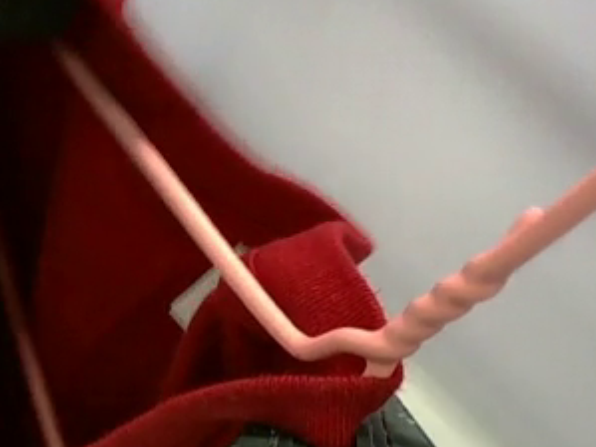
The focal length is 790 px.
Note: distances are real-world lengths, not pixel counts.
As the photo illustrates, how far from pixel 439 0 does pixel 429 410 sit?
1.042 feet

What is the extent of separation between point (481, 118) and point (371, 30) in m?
0.11

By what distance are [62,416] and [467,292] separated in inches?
4.58

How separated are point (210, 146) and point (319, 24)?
523 mm

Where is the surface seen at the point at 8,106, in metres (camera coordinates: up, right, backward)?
(0.024, -0.061, -0.171)

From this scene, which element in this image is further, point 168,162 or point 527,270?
point 527,270

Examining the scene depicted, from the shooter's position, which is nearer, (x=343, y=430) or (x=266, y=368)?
(x=343, y=430)

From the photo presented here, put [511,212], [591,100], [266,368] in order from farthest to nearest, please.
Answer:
[511,212], [591,100], [266,368]

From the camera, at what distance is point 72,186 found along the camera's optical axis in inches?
6.70

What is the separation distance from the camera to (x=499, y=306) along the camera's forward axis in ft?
2.06

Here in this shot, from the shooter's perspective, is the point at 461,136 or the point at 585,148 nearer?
the point at 585,148

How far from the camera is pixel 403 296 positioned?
69.8 centimetres

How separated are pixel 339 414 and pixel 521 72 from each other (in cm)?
48.2

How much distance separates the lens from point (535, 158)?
0.56m

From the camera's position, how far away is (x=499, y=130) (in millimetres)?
576

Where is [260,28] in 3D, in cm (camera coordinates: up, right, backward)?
(16.8, -3.2, -70.4)

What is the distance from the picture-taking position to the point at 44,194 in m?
0.18

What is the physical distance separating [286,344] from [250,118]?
2.114ft

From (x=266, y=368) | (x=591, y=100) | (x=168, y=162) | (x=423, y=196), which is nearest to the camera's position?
(x=266, y=368)

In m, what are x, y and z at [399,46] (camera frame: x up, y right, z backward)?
(0.133, 0.078, -0.610)

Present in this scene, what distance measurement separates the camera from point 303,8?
663 mm

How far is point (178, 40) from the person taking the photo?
786mm

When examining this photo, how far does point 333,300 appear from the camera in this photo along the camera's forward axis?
12.6 centimetres
